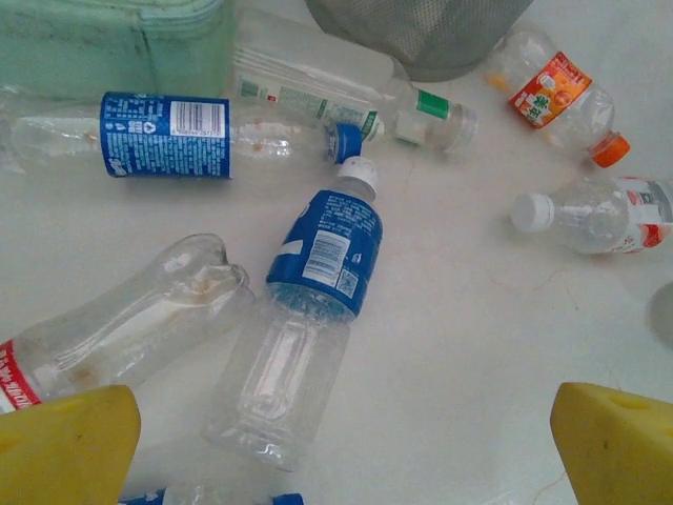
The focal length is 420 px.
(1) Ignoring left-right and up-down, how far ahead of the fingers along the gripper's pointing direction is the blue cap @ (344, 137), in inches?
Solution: About 9.4 inches
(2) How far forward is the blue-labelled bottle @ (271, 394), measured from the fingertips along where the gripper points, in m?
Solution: About 0.111 metres
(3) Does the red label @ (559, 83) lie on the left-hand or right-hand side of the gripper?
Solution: Right
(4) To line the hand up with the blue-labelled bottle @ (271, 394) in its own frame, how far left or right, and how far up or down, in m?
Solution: 0.040 metres left and 0.106 metres down
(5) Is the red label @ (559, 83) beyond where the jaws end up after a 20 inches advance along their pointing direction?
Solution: No
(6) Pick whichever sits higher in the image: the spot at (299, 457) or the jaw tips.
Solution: The jaw tips
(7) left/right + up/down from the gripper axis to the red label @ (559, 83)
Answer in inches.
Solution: 7.7 inches right and 1.9 inches up
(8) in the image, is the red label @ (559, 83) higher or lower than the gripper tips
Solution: Higher
